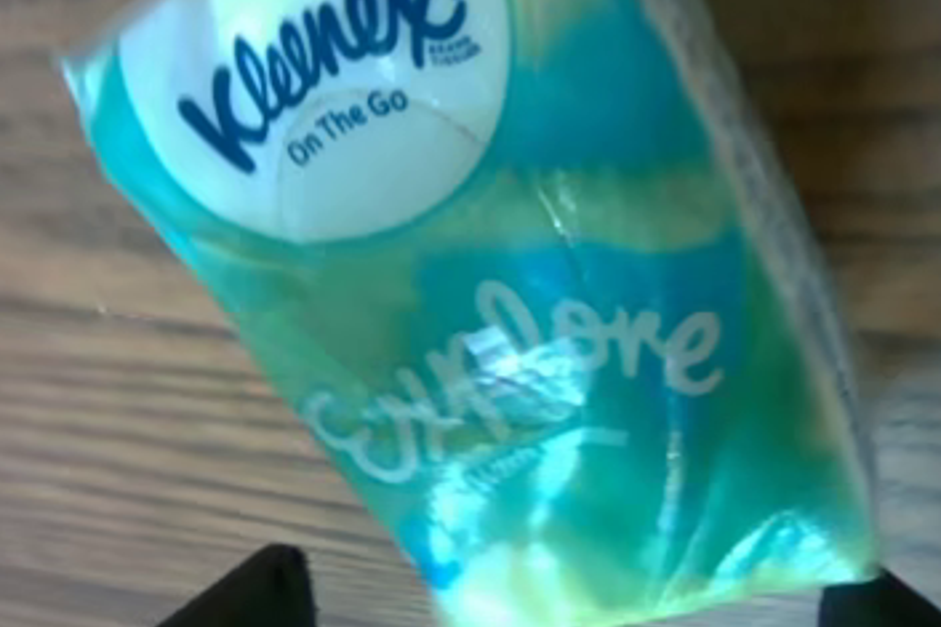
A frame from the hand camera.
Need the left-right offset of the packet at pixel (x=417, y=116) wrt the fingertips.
left: 0.012 meters

